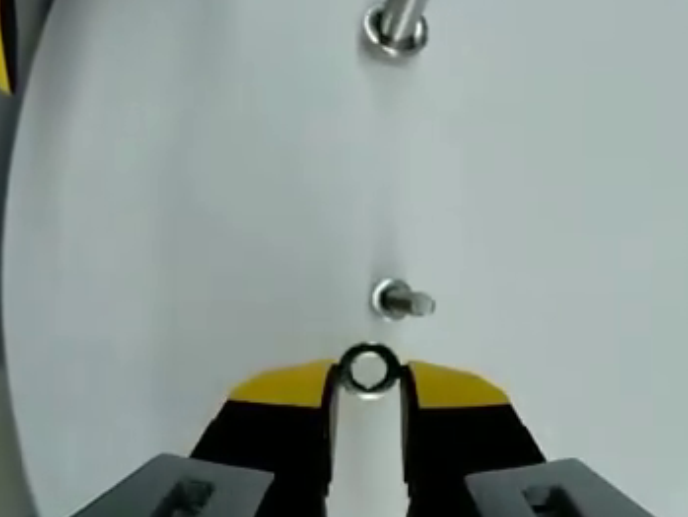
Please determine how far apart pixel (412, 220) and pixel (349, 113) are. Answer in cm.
about 6.5 cm

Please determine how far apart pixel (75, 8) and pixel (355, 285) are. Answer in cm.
about 25.1 cm

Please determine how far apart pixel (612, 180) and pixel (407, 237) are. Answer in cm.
about 14.5 cm

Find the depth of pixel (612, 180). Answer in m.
about 0.226 m

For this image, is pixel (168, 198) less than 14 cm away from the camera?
no

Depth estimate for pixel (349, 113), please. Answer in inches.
about 8.3 in

